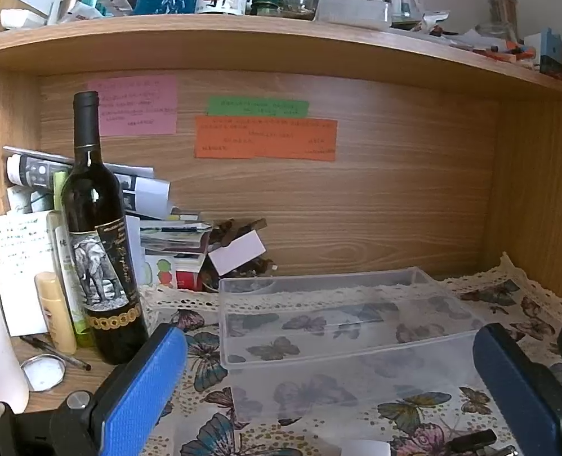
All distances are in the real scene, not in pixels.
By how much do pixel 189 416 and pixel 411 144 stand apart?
490 mm

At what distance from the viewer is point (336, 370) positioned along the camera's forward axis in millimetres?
263

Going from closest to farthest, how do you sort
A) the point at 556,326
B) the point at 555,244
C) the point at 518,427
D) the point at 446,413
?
the point at 518,427, the point at 446,413, the point at 556,326, the point at 555,244

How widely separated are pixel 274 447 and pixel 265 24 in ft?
1.14

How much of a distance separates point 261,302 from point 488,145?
1.571ft

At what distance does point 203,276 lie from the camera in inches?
17.84

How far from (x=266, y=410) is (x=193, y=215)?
10.77 inches

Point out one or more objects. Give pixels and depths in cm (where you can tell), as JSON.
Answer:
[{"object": "dark wine bottle", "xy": [100, 236], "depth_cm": 30.3}, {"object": "butterfly cloth", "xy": [230, 450], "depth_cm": 23.7}, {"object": "clear plastic box", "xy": [348, 321]}, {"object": "cluttered shelf", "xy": [275, 45], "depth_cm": 30.1}, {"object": "black clip", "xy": [460, 447], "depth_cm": 21.9}]

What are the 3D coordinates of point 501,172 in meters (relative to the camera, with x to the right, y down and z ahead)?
(0.391, -0.102, 0.523)

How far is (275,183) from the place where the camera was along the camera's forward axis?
19.99 inches

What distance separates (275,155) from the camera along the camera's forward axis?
49.5cm

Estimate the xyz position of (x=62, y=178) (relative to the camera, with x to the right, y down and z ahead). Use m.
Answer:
(-0.239, -0.052, 0.319)

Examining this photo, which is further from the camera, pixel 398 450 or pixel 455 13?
pixel 455 13

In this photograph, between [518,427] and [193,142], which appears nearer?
[518,427]

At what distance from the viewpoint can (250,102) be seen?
0.47 meters

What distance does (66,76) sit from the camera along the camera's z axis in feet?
1.33

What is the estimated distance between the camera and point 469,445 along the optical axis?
21.9 cm

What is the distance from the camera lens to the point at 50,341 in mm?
354
